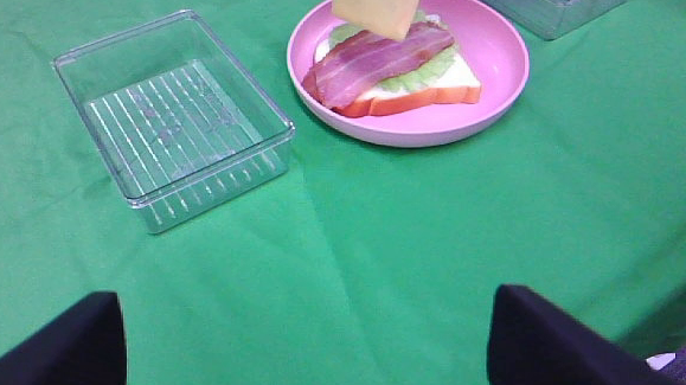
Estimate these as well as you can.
* **the bacon strip offset from gripper (L/R):** right 6.2cm
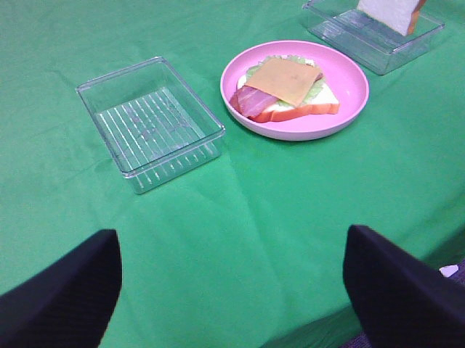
* **the cheese at column 285, row 79 offset from gripper (L/R):** right 8.5cm
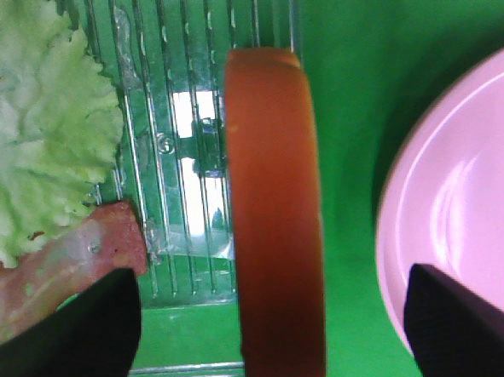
* **the plate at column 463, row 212 offset from gripper (L/R):** right 10.3cm
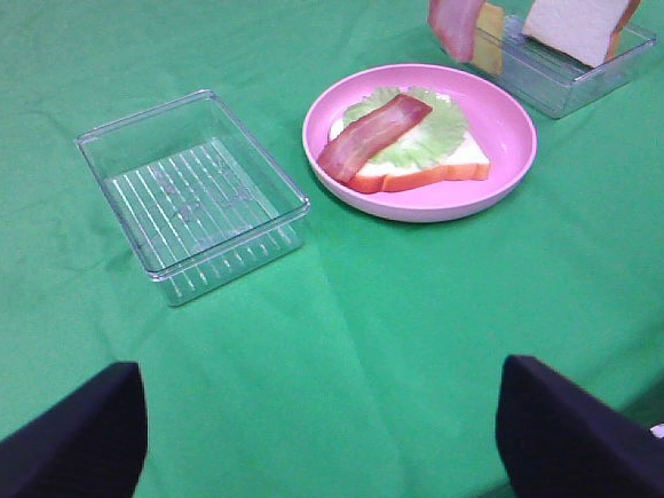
* **the bacon strip at column 384, row 125 offset from gripper (L/R):** right 6.6cm
